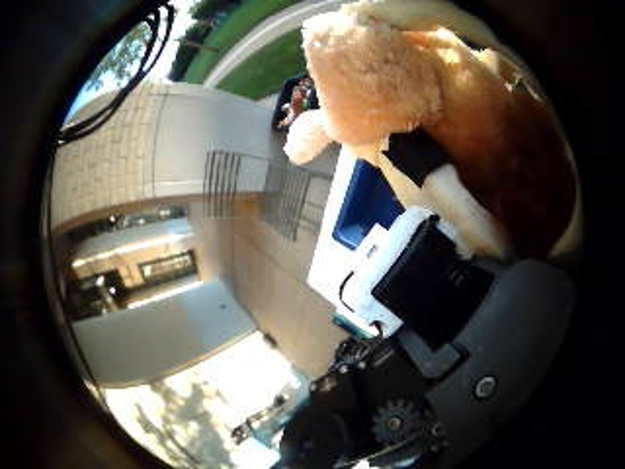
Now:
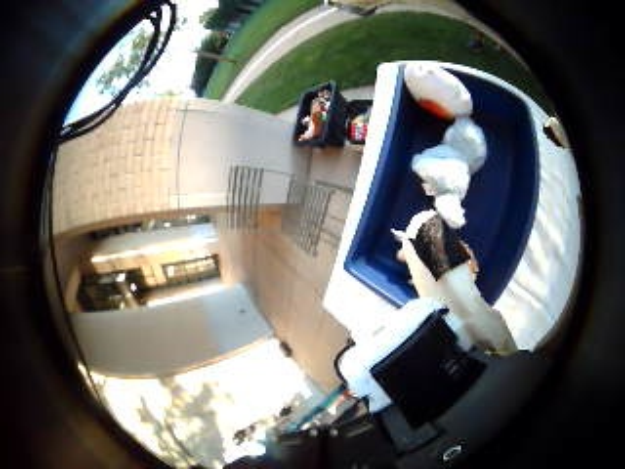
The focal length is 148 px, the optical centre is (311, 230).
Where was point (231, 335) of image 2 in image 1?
[214, 331]
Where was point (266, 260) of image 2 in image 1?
[244, 252]
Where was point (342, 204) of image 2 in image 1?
[322, 189]
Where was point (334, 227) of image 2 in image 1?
[313, 213]
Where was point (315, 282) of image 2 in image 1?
[295, 270]
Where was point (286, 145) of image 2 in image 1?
[265, 130]
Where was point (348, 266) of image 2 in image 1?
[337, 234]
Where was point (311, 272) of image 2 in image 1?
[291, 260]
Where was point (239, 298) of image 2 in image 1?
[218, 293]
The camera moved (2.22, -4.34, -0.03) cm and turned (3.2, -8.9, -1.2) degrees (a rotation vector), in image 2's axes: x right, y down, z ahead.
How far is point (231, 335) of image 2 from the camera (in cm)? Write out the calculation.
Match in image 1: (214, 331)
Lens distortion: too large to triangulate
Depth: about 257.8 cm
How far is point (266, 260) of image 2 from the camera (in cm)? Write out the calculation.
Match in image 1: (244, 252)
Lens distortion: small
Corrected for the turn = (244, 252) rotated by (-3.2, 8.9, 1.2) degrees = (269, 258)
Shift in x = 269 - 266 = 3 px, too small to triangulate
Depth: about 253.9 cm
